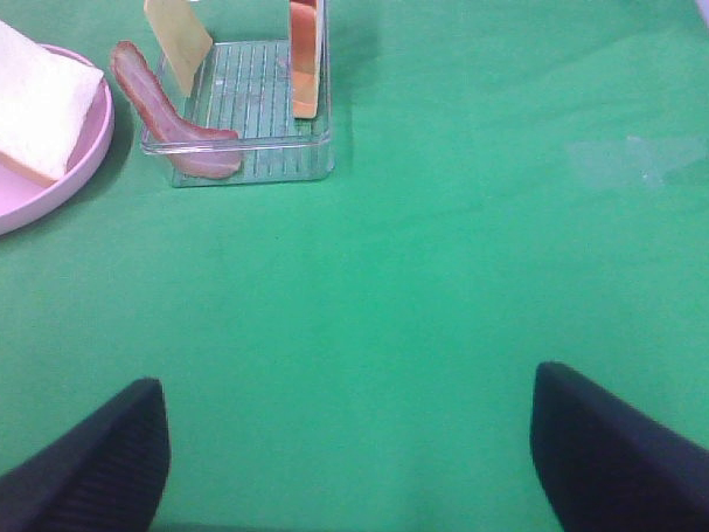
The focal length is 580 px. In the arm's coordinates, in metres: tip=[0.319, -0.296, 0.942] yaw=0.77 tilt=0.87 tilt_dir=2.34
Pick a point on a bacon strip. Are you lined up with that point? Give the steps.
Bacon strip: at (138, 82)
Where the gripper would land if lowered straight down: (328, 514)
Offset right in the image ≈ -0.126 m
Offset up in the image ≈ 0.260 m
Image right, in the arm's axes = (cos(yaw), sin(yaw)) = (cos(0.77), sin(0.77)) = (0.718, 0.696)
Image up, in the arm's axes = (-sin(yaw), cos(yaw)) = (-0.696, 0.718)
Move = offset right × image right + offset up × image up = -0.126 × (0.718, 0.696) + 0.260 × (-0.696, 0.718) = (-0.271, 0.099) m
Goal = tip + move = (0.319, -0.296) + (-0.271, 0.099) = (0.048, -0.197) m
Length of the move = √((-0.271)² + 0.099²) = 0.289 m
Lined up (within 0.02 m)? 0.289 ≥ 0.02, so no
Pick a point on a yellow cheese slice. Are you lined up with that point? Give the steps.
Yellow cheese slice: at (185, 41)
Where the gripper would land if lowered straight down: (328, 514)
Offset right in the image ≈ -0.117 m
Offset up in the image ≈ 0.356 m
Image right, in the arm's axes = (cos(yaw), sin(yaw)) = (cos(0.77), sin(0.77)) = (0.718, 0.696)
Image up, in the arm's axes = (-sin(yaw), cos(yaw)) = (-0.696, 0.718)
Move = offset right × image right + offset up × image up = -0.117 × (0.718, 0.696) + 0.356 × (-0.696, 0.718) = (-0.332, 0.174) m
Goal = tip + move = (0.319, -0.296) + (-0.332, 0.174) = (-0.013, -0.122) m
Length of the move = √((-0.332)² + 0.174²) = 0.375 m
Lined up (within 0.02 m)? 0.375 ≥ 0.02, so no
